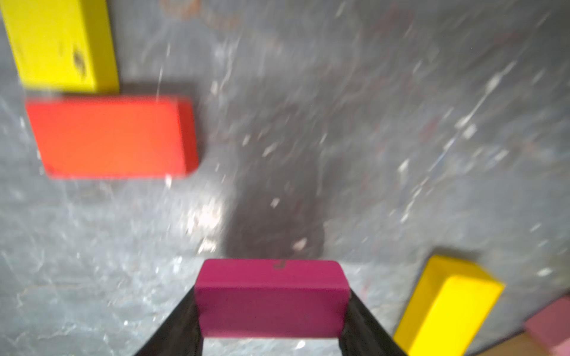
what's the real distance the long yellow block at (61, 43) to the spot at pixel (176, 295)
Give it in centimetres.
They're about 11.9 cm apart.

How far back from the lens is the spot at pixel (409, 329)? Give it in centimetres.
About 11.7 cm from the camera.

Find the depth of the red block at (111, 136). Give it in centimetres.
The camera is 7.7 cm from the red block at (111, 136).

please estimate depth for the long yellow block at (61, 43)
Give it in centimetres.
Close to 6.8 cm.

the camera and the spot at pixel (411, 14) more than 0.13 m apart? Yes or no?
no

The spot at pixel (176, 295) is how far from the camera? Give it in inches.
Approximately 4.6 in.

